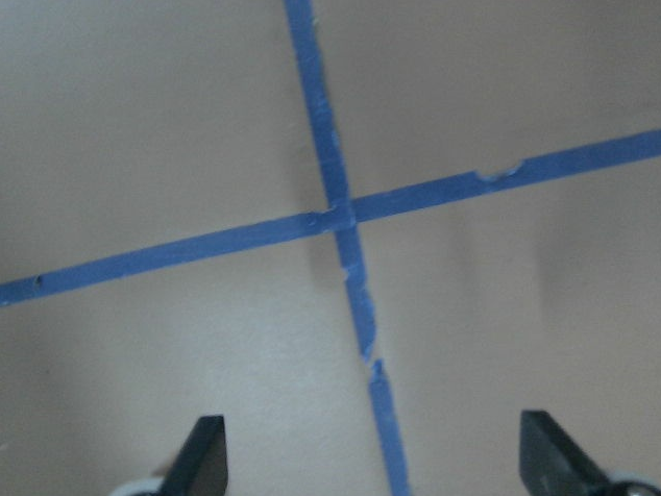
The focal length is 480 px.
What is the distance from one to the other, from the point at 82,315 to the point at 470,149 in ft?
0.590

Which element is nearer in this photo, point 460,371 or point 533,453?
point 533,453

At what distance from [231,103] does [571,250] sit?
0.473ft

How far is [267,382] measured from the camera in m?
0.214

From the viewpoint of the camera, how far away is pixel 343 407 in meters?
0.213

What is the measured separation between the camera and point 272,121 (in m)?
0.189

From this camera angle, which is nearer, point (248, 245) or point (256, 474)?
point (248, 245)

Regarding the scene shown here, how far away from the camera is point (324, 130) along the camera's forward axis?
18.8 centimetres

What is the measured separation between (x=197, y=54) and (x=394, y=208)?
96 millimetres

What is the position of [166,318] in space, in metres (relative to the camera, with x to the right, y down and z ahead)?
(-0.072, 0.031, 0.212)

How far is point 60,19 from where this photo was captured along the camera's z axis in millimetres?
188

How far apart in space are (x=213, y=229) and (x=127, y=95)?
6.2cm

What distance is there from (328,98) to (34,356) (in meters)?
0.178

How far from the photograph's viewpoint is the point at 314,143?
0.620ft

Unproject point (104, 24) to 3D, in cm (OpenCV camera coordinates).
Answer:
(-8.7, -8.6, 18.7)

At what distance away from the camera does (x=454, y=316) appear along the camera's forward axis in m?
0.199

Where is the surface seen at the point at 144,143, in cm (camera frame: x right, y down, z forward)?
(-7.5, -4.2, 19.6)

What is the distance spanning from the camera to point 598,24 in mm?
170

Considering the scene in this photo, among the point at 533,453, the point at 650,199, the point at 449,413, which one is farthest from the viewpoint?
the point at 449,413

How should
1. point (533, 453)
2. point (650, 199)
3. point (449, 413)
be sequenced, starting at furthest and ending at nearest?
point (449, 413)
point (650, 199)
point (533, 453)

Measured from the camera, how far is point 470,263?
193 mm

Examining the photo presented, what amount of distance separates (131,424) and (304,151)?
0.494ft

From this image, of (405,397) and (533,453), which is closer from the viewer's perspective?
(533,453)
